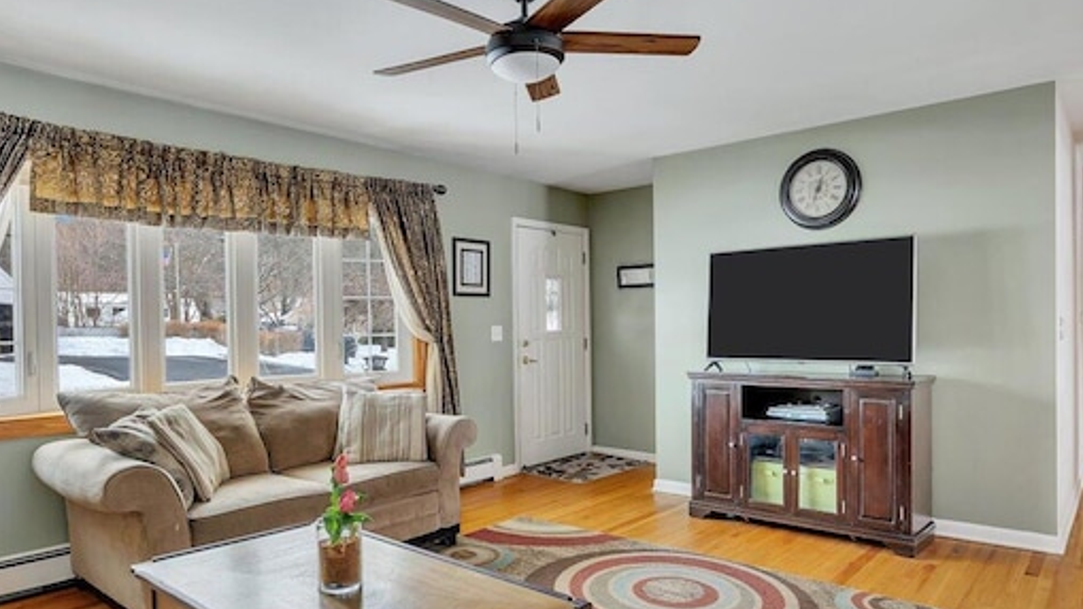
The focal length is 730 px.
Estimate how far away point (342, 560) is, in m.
2.02
